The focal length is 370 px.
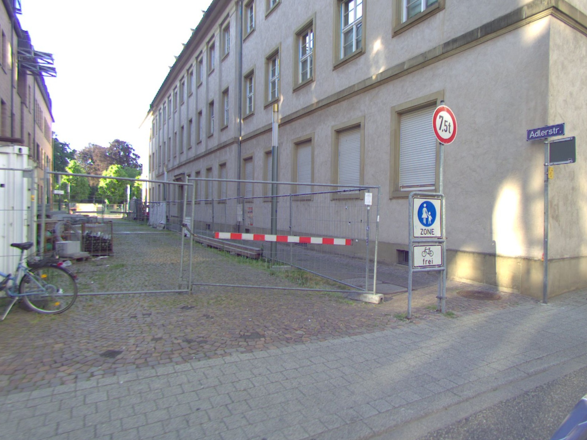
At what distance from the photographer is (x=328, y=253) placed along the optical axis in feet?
40.6

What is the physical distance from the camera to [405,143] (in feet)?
31.7

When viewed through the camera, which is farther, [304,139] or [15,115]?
[15,115]

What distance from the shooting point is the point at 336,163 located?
12.2 metres

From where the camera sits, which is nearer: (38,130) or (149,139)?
(38,130)

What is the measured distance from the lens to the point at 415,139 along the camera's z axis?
941cm

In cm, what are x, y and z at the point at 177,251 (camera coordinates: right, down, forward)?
(-386, 100, 1232)

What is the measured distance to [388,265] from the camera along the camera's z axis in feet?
32.6

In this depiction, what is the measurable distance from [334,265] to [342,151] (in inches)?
150

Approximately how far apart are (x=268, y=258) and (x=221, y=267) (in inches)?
105

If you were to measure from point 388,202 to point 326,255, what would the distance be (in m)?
2.98

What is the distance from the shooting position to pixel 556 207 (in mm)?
6678

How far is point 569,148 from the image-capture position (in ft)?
19.9

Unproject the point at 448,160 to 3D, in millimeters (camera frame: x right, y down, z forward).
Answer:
(3538, -1301, 8324)

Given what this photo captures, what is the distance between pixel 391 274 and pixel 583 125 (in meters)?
4.84

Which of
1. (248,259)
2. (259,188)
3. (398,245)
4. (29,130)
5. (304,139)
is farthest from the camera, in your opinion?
(29,130)

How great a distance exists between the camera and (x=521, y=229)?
6.92 m

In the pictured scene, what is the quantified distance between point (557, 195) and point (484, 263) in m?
1.88

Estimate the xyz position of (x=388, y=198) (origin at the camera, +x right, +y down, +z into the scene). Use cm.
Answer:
(260, -57, 1001)

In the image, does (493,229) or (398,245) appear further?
(398,245)

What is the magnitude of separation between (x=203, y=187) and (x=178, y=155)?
8.55m

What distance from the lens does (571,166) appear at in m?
6.90

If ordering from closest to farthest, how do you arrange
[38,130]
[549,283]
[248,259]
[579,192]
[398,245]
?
1. [549,283]
2. [579,192]
3. [398,245]
4. [248,259]
5. [38,130]
